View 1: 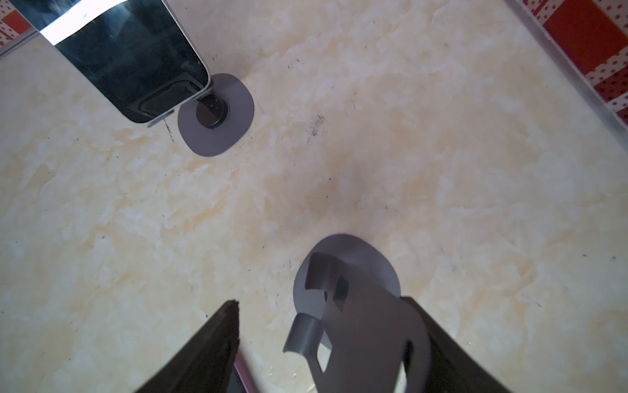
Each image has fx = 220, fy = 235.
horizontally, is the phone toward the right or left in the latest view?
left
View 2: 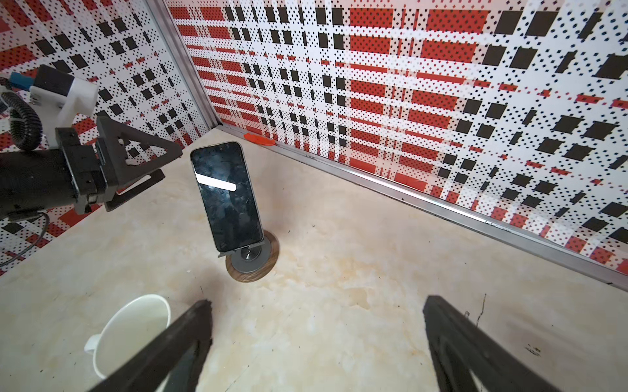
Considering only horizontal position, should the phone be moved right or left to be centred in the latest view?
right
